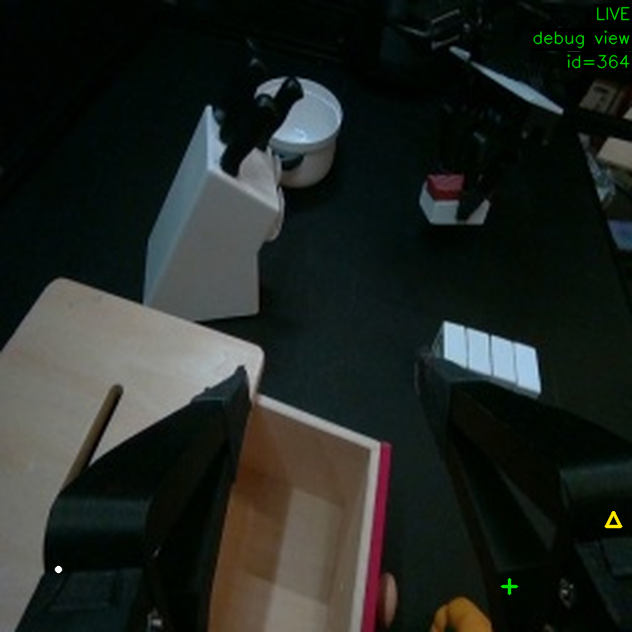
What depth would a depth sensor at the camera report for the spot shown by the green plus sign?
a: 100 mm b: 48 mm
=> a: 100 mm
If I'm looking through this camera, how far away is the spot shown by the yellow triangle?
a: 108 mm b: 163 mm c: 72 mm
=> c: 72 mm
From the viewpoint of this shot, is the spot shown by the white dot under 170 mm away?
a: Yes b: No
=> a: Yes
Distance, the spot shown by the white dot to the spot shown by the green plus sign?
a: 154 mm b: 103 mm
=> b: 103 mm
